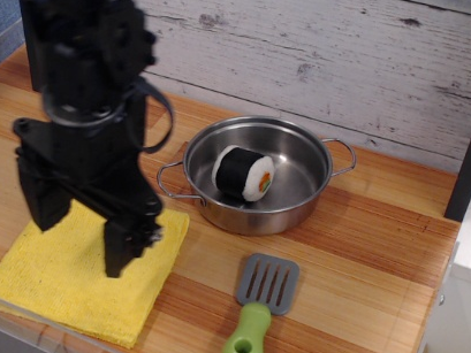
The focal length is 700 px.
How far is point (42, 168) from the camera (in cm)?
39.2
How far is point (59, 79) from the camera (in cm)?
32.2
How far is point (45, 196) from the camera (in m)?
0.41
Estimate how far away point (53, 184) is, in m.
0.40
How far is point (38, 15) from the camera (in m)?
0.31
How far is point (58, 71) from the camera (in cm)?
31.8
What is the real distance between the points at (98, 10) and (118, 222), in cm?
12.0
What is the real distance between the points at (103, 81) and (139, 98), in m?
0.04
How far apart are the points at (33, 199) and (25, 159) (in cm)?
2.5
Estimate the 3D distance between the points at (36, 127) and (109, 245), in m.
0.08
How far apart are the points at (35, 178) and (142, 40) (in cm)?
11.0
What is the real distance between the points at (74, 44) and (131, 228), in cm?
10.4
